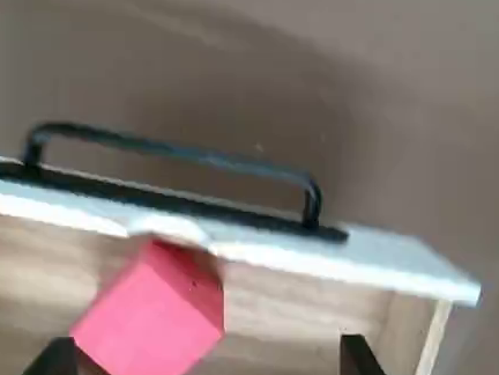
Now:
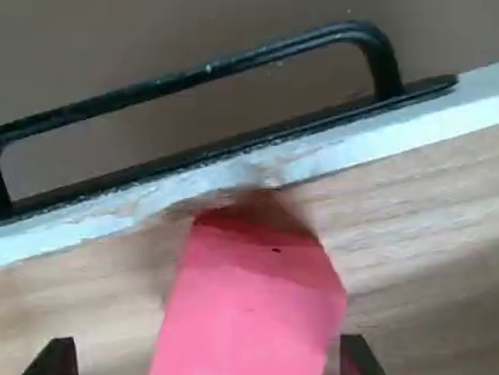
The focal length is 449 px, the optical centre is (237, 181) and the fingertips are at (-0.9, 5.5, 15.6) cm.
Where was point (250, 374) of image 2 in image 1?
[145, 355]
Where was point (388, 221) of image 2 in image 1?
[272, 298]
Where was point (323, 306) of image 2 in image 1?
[206, 332]
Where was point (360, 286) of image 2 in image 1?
[234, 331]
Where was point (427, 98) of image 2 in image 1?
[329, 242]
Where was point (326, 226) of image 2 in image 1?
[231, 282]
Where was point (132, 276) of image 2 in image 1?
[90, 253]
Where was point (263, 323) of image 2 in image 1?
[166, 326]
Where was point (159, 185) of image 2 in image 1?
[149, 215]
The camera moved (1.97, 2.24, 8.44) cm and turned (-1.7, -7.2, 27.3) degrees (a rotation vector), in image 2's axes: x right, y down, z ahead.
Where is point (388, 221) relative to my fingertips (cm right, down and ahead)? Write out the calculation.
Same point in image 1: (272, 298)
Lens distortion: small
Without the rotation = (272, 298) rotated by (1.7, 7.2, -27.3) degrees = (375, 244)
Parallax in y = 244 - 221 = 23 px
Pixels from centre = 244 - 181 = 63 px
Depth = (focal length * move down - pixels from centre * move ahead) / parallax = (449 * 2.24 - 63 * 8.44) / 23 = (1005.76 - 531.72) / 23 = 474.04 / 23 = 20.6 cm
Right of the camera = (x - centre x) * depth / focal length = (388 - 237) * 20.6 / 449 = 6.9 cm
Down from the camera = (y - centre y) * depth / focal length = (221 - 181) * 20.6 / 449 = 1.8 cm
Offset = (right, down, depth) - fingertips = (6.9, 1.8, 20.6) - (-0.9, 5.5, 15.6) = (7.8, -3.7, 5.0) cm
Would the fingertips close on that exact spot? no
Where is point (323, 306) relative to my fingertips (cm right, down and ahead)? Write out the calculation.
Same point in image 1: (206, 332)
Lens distortion: small
Without the rotation = (206, 332) rotated by (1.7, 7.2, -27.3) degrees = (330, 303)
Parallax in x = 330 - 323 = 7 px, too small to triangulate
Depth by eye ≈ 15.0 cm
Right of the camera = (x - centre x) * depth / focal length = (323 - 237) * 15.0 / 449 = 2.9 cm
Down from the camera = (y - centre y) * depth / focal length = (306 - 181) * 15.0 / 449 = 4.2 cm
Offset = (right, down, depth) - fingertips = (2.9, 4.2, 15.0) - (-0.9, 5.5, 15.6) = (3.8, -1.3, -0.6) cm
Would the fingertips close on that exact spot? maybe
